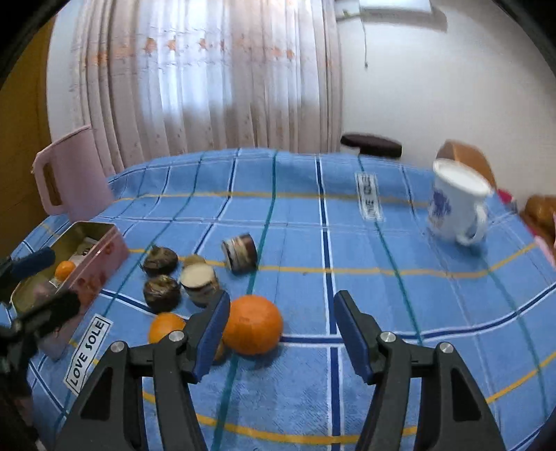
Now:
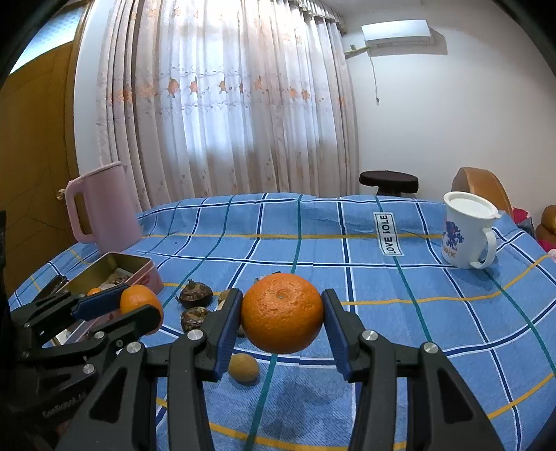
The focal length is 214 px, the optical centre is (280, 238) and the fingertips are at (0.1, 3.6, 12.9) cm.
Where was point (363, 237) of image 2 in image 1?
[342, 198]
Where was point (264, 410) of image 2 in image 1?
[232, 394]
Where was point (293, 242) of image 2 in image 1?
[266, 200]
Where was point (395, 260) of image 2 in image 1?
[376, 226]
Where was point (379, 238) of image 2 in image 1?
[360, 200]
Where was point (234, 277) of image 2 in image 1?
[201, 239]
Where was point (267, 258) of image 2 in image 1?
[238, 218]
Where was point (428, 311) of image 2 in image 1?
[411, 285]
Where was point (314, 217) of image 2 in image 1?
[290, 175]
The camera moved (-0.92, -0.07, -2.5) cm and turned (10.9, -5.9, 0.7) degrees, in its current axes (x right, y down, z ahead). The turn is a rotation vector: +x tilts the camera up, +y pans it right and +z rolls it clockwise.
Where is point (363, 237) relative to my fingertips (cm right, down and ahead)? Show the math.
Match in image 1: (342, 198)
Lens distortion: small
With the camera's turn undone = (342, 198) rotated by (-10.9, 5.9, -0.7) degrees = (365, 238)
Disparity in x = 365 − 363 = 2 px, too small to triangulate
Depth ≈ 34.4 cm
Right of the camera ≈ 14.1 cm
Down from the camera ≈ -0.3 cm
From the fingertips = (right, down, depth) − fingertips = (14.1, -0.3, 34.4) − (0.1, 3.6, 12.9) = (14.0, -3.9, 21.5) cm
Would the fingertips close on that exact spot? no
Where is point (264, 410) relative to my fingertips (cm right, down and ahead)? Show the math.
Match in image 1: (232, 394)
Lens distortion: too large to triangulate
Depth ≈ 12.3 cm
Right of the camera ≈ -1.2 cm
Down from the camera ≈ 13.1 cm
From the fingertips = (right, down, depth) − fingertips = (-1.2, 13.1, 12.3) − (0.1, 3.6, 12.9) = (-1.3, 9.5, -0.6) cm
Would the fingertips close on that exact spot? no
